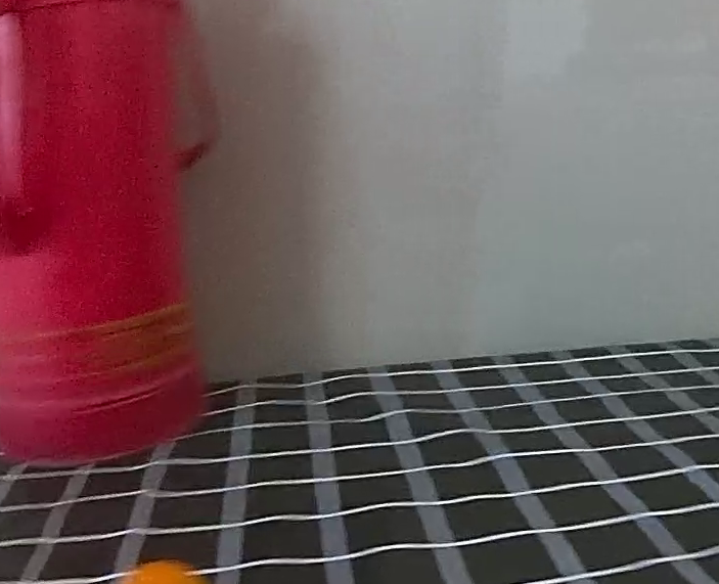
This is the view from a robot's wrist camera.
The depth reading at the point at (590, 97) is 55.7 centimetres.
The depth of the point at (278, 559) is 30.2 centimetres.
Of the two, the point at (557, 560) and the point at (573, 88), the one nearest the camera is the point at (557, 560).
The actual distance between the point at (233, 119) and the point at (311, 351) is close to 17.9 centimetres.
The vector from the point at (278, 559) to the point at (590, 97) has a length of 42.0 centimetres.
